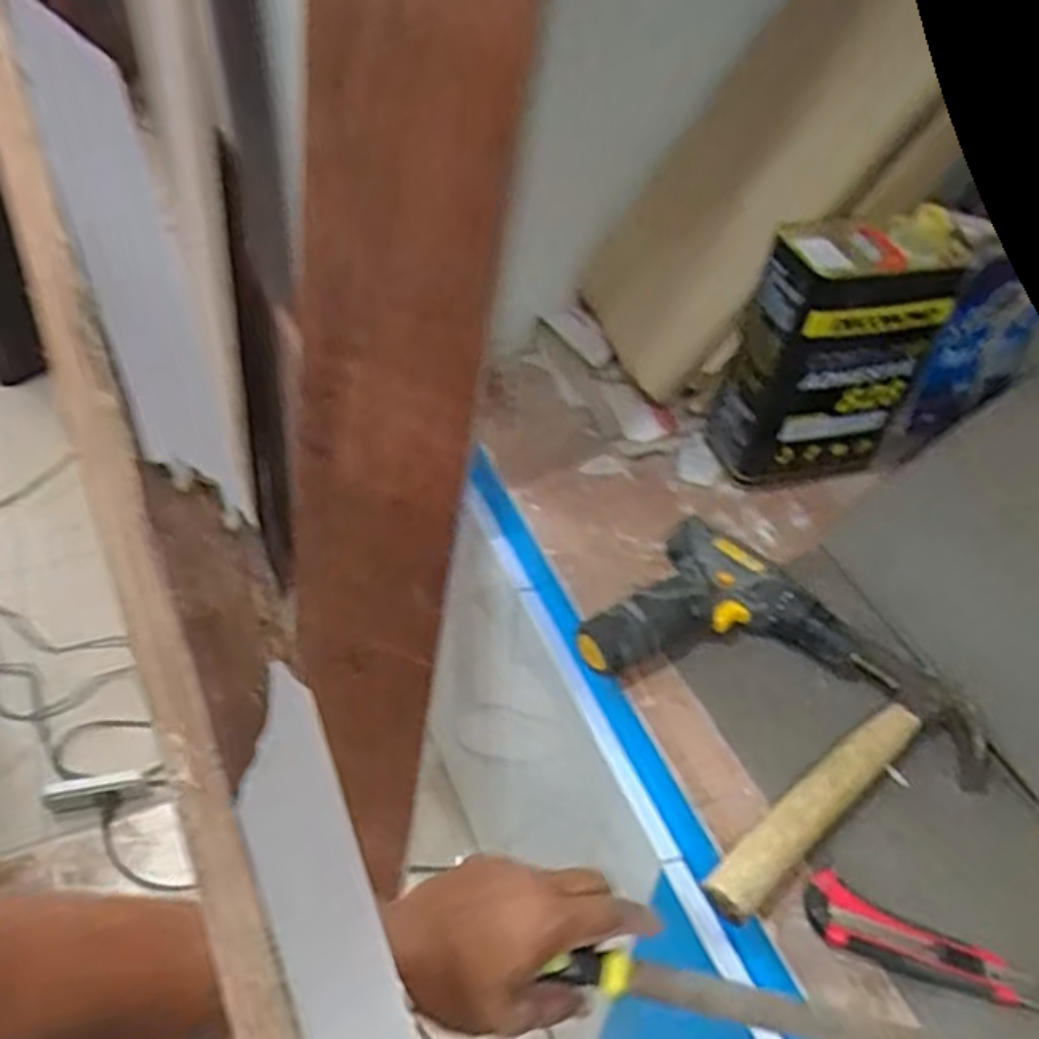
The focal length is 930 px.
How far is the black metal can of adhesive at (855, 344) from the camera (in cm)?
90.5
